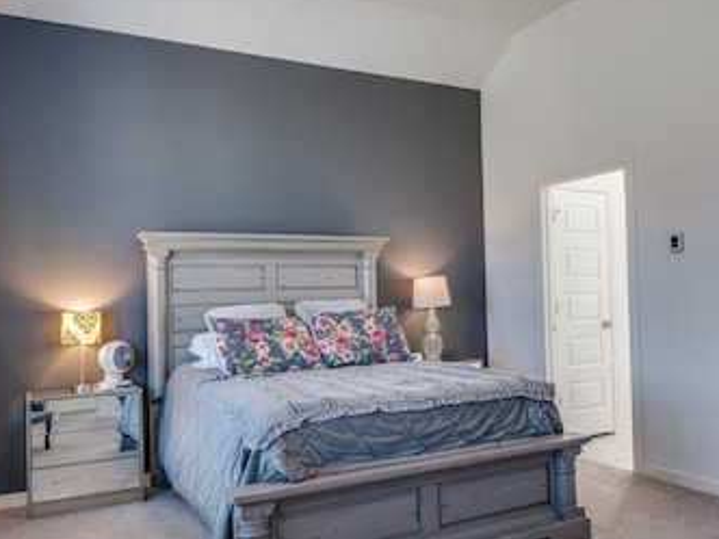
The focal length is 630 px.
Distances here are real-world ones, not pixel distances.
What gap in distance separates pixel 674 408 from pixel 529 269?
1.60m

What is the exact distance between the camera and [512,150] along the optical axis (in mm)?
5196

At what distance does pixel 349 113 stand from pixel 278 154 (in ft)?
2.33

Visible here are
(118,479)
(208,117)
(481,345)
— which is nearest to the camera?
(118,479)

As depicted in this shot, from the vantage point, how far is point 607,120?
4264mm

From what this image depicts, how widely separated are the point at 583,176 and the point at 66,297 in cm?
357

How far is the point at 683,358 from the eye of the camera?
3.73m

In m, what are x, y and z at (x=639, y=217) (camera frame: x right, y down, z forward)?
(1.83, -0.33, 4.03)

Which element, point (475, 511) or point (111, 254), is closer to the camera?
point (475, 511)

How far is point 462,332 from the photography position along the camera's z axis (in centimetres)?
534

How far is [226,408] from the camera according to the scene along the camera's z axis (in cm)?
283

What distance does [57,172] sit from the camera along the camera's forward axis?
406 cm

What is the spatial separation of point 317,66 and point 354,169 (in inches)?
32.1

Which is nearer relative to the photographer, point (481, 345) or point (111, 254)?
point (111, 254)

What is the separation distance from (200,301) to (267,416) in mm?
1924

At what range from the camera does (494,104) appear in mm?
5412

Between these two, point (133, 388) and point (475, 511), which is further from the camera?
point (133, 388)

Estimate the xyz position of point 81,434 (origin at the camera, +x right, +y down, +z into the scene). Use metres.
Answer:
(-1.60, 0.96, 3.67)

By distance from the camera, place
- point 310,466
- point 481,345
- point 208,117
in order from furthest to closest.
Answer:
point 481,345 > point 208,117 > point 310,466

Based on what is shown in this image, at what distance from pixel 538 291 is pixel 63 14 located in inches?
148

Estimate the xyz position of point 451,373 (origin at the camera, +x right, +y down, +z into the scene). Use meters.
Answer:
(0.50, 0.57, 3.35)

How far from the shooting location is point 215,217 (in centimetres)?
446

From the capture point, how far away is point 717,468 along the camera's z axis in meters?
3.52
